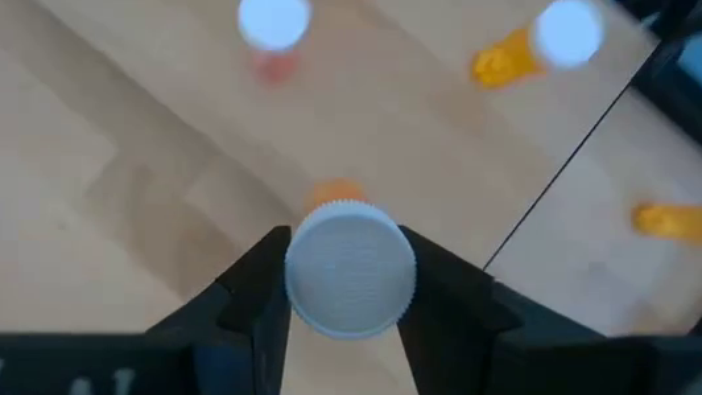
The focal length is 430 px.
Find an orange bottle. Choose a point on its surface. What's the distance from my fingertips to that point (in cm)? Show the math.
Where the fingertips would meet: at (331, 254), depth ~ 10.9 cm
Orange bottle: at (669, 221), depth ~ 25.5 cm
Forward = object depth - fingertip depth = 25.5 - 10.9 = 14.6 cm
Right of the fingertips ~ 22.0 cm
Down from the fingertips ~ 0.6 cm
Total distance = sqrt(forward**2 + right**2 + down**2) = sqrt(14.6**2 + 22.0**2 + 0.6**2) = 26.4 cm
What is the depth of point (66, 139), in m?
0.248
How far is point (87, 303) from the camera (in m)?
0.245
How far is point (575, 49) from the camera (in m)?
0.163
